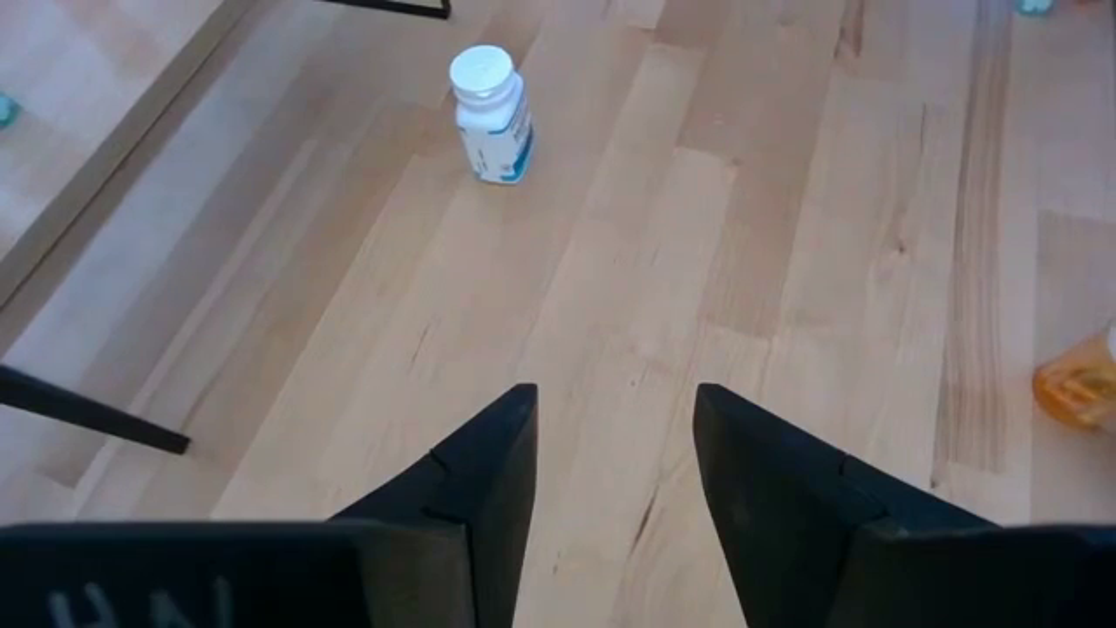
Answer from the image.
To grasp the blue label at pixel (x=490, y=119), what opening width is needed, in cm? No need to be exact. 5 cm
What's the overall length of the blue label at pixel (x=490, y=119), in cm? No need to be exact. 9 cm
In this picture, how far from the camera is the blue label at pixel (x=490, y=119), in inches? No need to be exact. 14 in
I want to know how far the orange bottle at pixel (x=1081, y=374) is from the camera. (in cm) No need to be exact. 28 cm
